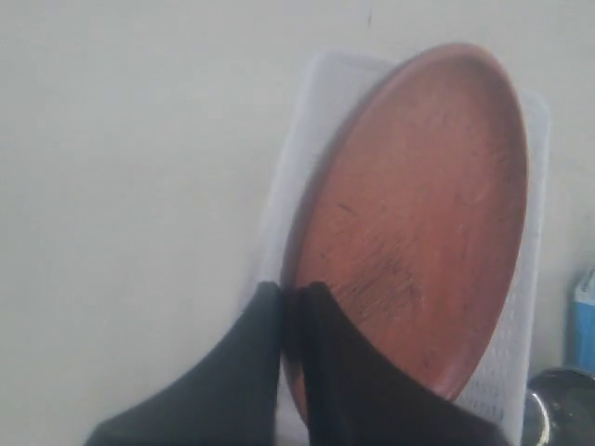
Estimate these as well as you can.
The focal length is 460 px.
The estimated distance from the white basket at 531,279 to the reddish-brown plate at 418,213 is 107 millimeters.
The estimated distance from the spot at 56,191 to the spot at 80,327 is 107 millimeters.
The estimated distance from the spot at 68,22 to the spot at 114,45 is 51 millimeters.
